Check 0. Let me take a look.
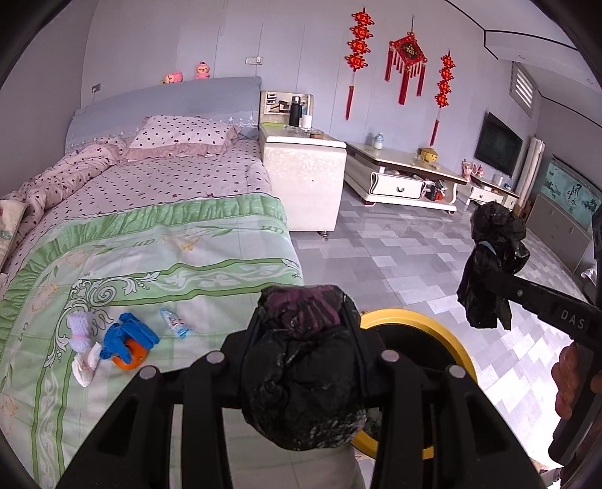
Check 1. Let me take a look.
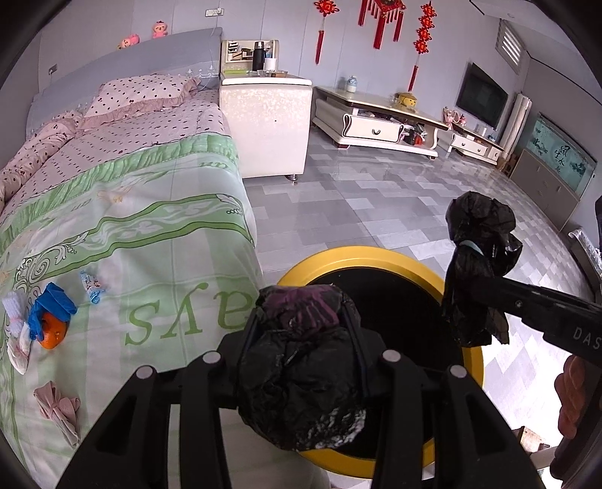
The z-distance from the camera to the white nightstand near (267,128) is 102.4 centimetres.
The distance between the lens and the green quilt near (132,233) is 29.6 centimetres.
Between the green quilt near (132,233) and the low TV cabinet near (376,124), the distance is 197.6 centimetres.
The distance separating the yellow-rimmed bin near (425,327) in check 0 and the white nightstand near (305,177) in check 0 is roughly 103.2 centimetres.
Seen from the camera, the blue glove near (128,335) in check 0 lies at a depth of 27.1 centimetres.
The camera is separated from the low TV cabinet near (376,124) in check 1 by 166.9 centimetres.
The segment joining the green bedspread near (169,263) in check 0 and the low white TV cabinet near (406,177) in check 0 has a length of 209.3 centimetres.
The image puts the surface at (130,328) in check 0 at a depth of 27.4 centimetres.
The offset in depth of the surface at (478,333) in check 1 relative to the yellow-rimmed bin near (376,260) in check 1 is -17.9 centimetres.
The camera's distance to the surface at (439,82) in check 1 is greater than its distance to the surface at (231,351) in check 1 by 189.3 centimetres.
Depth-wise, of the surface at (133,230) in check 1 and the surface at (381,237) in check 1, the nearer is the surface at (133,230) in check 1.
